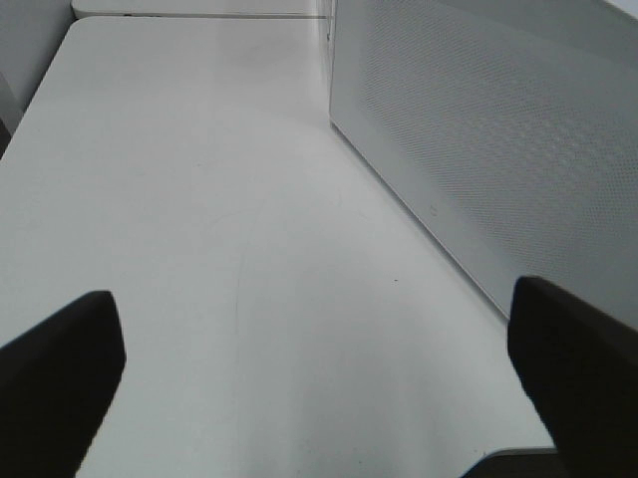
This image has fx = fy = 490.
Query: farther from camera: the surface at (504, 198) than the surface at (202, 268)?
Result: no
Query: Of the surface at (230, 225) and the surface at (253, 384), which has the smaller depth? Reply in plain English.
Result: Between the surface at (253, 384) and the surface at (230, 225), the nearer to the camera turns out to be the surface at (253, 384).
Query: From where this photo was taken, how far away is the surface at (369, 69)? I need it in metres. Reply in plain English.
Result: The surface at (369, 69) sits 0.441 m from the camera.
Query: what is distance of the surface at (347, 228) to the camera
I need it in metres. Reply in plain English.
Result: From the lens, the surface at (347, 228) is about 0.452 m away.
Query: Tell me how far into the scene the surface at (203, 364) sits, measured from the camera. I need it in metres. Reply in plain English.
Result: The camera is separated from the surface at (203, 364) by 0.364 m.
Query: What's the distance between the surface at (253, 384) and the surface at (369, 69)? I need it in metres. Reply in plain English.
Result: The direct distance between the surface at (253, 384) and the surface at (369, 69) works out to 0.283 m.
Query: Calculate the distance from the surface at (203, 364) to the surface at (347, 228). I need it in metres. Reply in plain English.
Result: Straight-line distance, the surface at (203, 364) to the surface at (347, 228): 0.173 m.
